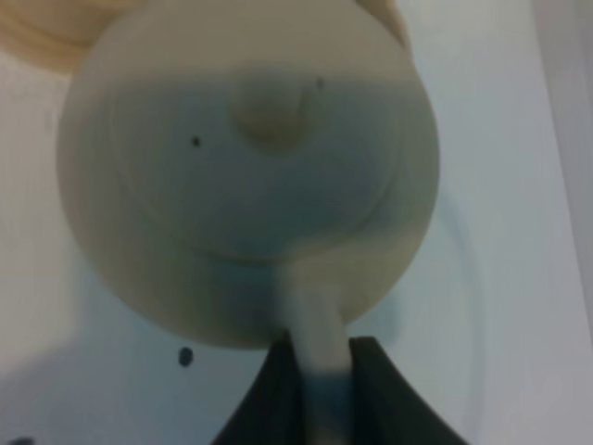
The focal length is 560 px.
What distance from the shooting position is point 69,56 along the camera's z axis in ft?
0.58

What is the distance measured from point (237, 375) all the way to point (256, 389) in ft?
0.43

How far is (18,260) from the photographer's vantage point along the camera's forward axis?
0.17 m

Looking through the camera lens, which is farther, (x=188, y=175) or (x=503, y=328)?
(x=503, y=328)

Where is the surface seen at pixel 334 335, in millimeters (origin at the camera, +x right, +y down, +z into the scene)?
(7, 21, 108)

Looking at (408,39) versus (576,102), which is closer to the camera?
(408,39)

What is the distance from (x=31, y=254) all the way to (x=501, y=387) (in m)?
0.27

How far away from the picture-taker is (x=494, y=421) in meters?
0.33

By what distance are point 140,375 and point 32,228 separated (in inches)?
2.42

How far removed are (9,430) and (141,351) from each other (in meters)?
0.04

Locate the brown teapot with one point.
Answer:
(250, 176)

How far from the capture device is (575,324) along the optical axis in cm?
36.9

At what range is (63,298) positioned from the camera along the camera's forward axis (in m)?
0.18

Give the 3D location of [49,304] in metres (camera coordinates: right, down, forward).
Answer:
(-0.078, 0.025, 0.177)

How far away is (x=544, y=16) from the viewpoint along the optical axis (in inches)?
13.57

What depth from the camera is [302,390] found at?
10.1 centimetres

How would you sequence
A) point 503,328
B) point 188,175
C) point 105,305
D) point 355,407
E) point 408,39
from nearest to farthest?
point 355,407 → point 188,175 → point 105,305 → point 408,39 → point 503,328

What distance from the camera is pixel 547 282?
0.35 m
